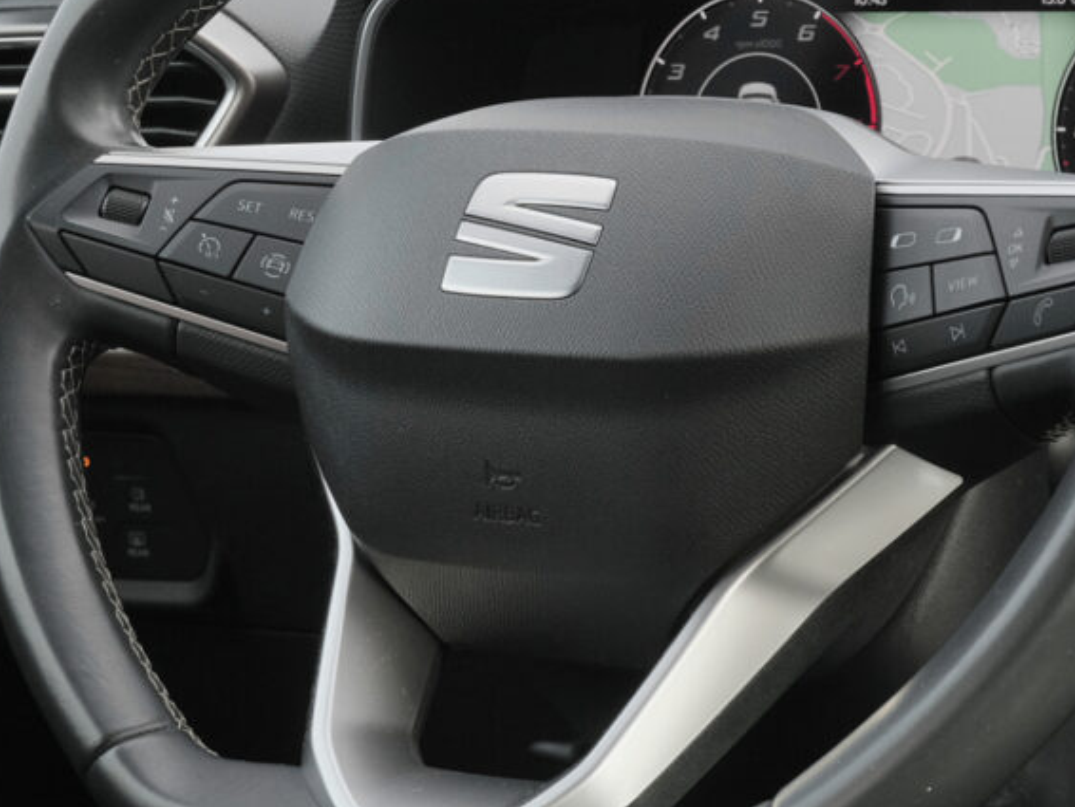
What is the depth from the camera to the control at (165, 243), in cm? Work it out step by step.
Edges: (35, 222), (284, 300)
Actual size across the line of sight ≈ 7.2 cm
Apparent size = √((284 - 35)² + (300 - 222)²) = 261 px
Focal length ≈ 3670 px
Distance from the camera = focal length × actual size / apparent size = 3670 × 7.2 / 261 = 101.2 cm
